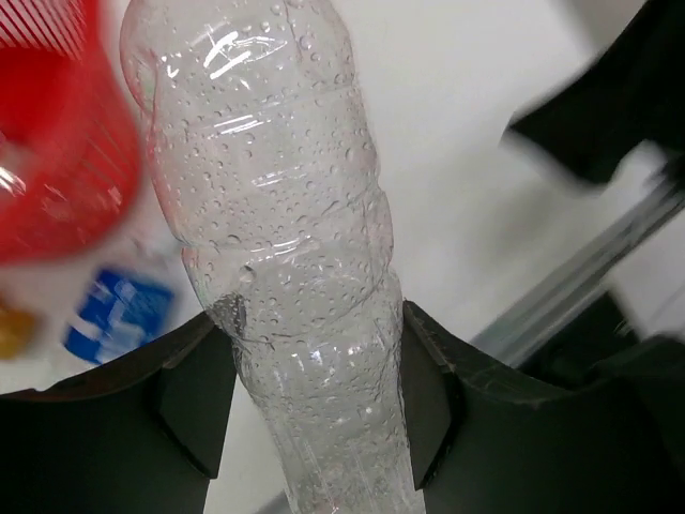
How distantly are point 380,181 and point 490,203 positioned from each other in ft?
0.37

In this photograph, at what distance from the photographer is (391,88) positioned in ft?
1.26

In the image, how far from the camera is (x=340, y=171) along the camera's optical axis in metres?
0.11

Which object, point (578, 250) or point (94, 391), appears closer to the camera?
point (94, 391)

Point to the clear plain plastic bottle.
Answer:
(290,246)

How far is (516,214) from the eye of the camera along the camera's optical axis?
40.9 centimetres

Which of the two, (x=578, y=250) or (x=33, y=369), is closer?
(x=33, y=369)

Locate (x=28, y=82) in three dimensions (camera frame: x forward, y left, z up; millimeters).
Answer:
(326, 240, 140)

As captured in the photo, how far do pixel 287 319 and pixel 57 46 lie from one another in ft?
1.13

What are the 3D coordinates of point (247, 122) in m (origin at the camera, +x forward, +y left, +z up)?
(0.101, 0.021, 0.034)

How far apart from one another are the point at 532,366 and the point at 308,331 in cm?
36.5

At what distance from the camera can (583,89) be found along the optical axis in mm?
216

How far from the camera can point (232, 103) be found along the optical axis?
99 mm

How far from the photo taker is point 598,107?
213mm

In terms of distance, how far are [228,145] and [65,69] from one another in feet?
1.06

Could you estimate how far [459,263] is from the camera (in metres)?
0.40

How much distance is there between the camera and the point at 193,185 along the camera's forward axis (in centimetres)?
10.6

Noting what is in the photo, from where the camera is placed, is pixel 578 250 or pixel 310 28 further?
pixel 578 250
